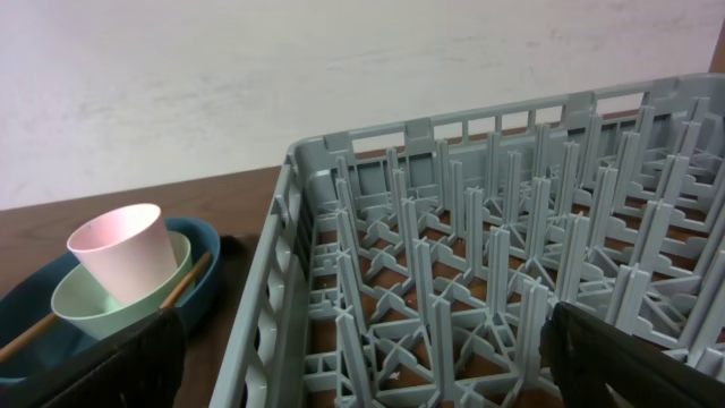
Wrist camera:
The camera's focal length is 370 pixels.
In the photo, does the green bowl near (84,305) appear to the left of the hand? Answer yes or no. Yes.
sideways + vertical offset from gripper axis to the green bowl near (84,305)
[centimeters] Shift 25.8 cm left and 15.8 cm down.
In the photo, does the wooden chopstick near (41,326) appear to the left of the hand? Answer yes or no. Yes.
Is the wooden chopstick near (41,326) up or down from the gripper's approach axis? You'd move down.
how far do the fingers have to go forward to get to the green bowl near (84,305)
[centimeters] The green bowl near (84,305): 19.6 cm.
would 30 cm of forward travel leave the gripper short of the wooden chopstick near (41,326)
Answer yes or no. No.
